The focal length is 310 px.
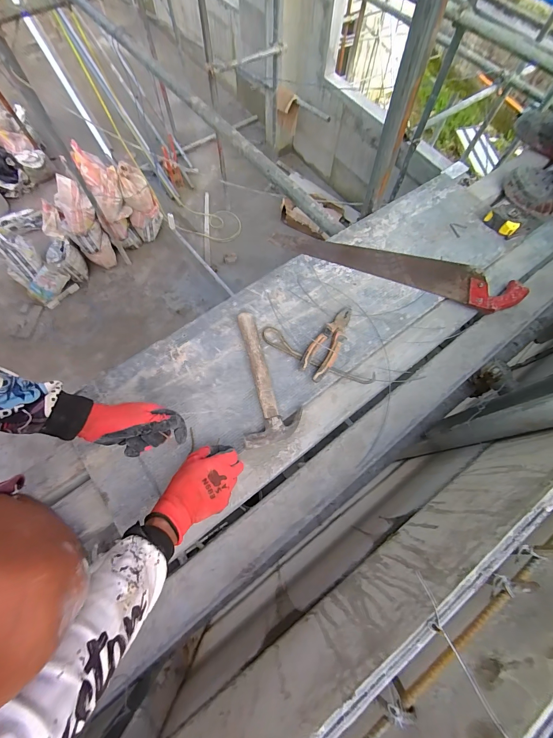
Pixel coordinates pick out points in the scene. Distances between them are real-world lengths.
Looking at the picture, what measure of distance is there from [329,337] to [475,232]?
516 mm

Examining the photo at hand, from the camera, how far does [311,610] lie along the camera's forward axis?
45.9cm

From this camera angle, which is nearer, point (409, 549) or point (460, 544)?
point (460, 544)

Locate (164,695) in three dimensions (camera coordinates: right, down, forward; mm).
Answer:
(-175, 509, 477)

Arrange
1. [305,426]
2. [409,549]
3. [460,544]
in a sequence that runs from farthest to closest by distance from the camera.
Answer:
[305,426] → [409,549] → [460,544]

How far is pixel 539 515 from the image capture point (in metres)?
0.318

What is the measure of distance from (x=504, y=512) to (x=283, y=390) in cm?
38.5

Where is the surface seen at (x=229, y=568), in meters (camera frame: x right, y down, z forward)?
(-0.078, 0.334, 0.511)

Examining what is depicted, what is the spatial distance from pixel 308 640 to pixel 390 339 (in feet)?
1.766

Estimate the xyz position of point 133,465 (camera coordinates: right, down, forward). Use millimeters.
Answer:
(-262, 176, 558)

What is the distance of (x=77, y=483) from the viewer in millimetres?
552

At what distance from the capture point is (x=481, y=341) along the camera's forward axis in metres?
0.687

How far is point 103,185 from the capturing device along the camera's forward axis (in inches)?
90.82

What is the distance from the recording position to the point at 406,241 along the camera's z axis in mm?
768

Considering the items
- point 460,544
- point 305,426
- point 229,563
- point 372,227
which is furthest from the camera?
point 372,227

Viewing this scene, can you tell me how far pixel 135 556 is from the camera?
358 mm

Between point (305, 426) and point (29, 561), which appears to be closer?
point (29, 561)

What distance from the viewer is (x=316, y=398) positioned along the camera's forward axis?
628mm

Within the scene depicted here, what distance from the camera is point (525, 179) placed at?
2.661 ft

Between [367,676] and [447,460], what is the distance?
0.462m

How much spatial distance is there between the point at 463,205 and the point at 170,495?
0.973 metres

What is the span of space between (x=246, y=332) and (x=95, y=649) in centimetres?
50.4

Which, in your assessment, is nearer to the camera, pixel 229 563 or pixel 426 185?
pixel 229 563
